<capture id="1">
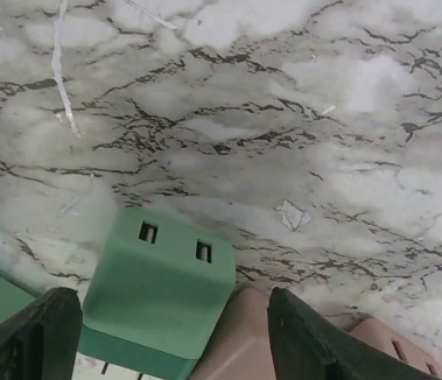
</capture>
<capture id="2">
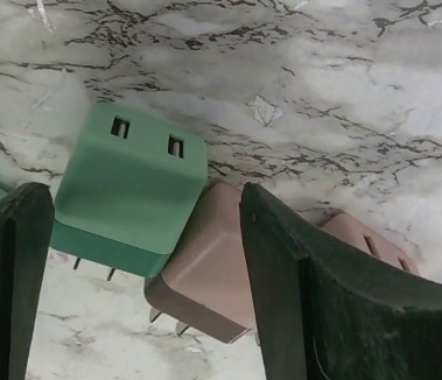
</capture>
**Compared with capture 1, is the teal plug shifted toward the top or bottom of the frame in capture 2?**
top

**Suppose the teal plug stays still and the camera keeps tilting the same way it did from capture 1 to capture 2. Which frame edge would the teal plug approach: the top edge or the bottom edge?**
the top edge

